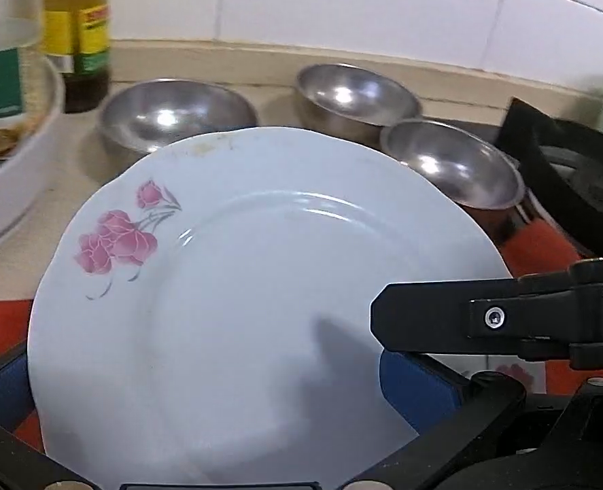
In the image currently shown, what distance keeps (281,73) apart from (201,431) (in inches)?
17.26

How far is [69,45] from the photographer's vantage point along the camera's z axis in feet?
1.176

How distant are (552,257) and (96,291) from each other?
0.305 m

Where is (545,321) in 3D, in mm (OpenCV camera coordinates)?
(50, 15, 94)

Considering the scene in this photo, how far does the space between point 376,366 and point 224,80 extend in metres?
0.407

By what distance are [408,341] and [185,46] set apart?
424 millimetres

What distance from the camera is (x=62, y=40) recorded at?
0.354 metres

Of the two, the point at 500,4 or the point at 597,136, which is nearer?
the point at 597,136

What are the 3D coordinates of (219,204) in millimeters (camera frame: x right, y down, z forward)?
(-26, -13, 159)

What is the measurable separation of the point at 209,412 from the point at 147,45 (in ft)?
1.373

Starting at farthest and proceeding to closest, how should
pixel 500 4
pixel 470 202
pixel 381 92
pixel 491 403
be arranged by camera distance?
1. pixel 500 4
2. pixel 381 92
3. pixel 470 202
4. pixel 491 403

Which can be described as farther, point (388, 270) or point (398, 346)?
point (388, 270)

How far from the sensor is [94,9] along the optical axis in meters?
0.353

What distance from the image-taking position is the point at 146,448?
11.5 centimetres

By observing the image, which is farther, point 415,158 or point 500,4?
point 500,4

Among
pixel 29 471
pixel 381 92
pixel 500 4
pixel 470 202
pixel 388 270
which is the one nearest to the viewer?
pixel 29 471

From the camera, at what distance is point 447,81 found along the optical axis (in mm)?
554

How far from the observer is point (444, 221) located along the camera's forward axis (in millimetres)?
180

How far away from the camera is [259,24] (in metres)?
0.473

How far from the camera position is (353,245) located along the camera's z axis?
170mm

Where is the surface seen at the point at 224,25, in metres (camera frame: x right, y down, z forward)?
(-0.071, -0.217, 0.464)

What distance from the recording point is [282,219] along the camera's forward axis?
0.166 meters

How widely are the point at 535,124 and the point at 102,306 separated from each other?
0.425m
